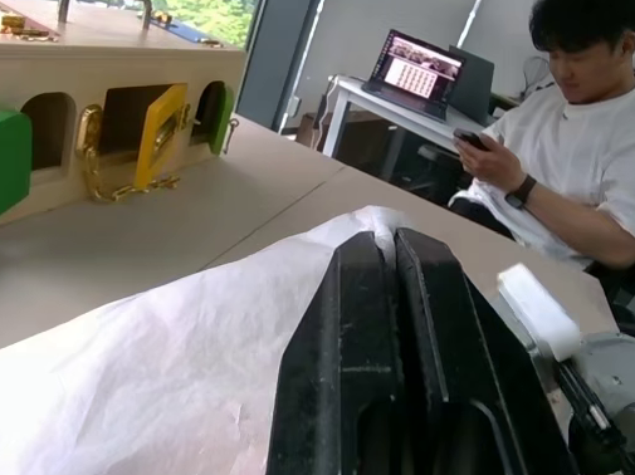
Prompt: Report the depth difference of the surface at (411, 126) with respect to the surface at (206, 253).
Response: Roughly 38.4 inches farther from the camera.

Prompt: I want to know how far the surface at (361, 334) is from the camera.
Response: About 2.5 inches.

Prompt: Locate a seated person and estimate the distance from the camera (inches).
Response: (577, 151), 37.1 inches

